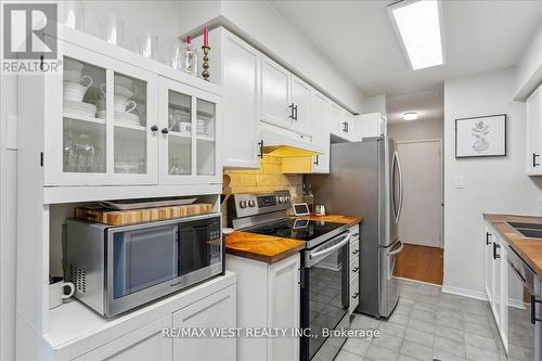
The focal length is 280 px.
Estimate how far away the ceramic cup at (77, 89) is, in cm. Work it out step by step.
Endpoints: (63, 83), (92, 83)
True span ≈ 10.2 cm
Apparent span = 92 - 63 = 29 px
Distance from the camera = focal length · true span / apparent span = 280 · 10.2 / 29 = 98.5 cm
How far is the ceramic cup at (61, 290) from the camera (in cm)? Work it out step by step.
Endpoints: (53, 276), (53, 308)
True span ≈ 12.4 cm
Apparent span = 308 - 276 = 32 px
Distance from the camera = focal length · true span / apparent span = 280 · 12.4 / 32 = 108.5 cm
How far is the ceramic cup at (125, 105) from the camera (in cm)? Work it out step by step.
Endpoints: (114, 104), (137, 104)
True span ≈ 9.4 cm
Apparent span = 137 - 114 = 23 px
Distance from the camera = focal length · true span / apparent span = 280 · 9.4 / 23 = 114.4 cm
